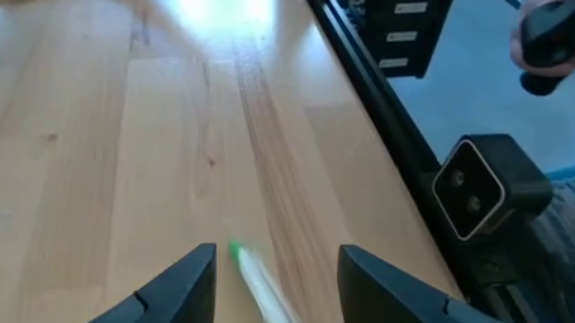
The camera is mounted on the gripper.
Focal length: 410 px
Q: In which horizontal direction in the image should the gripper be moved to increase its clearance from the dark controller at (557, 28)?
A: left
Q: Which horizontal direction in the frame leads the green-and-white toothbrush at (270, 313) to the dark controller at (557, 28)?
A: right
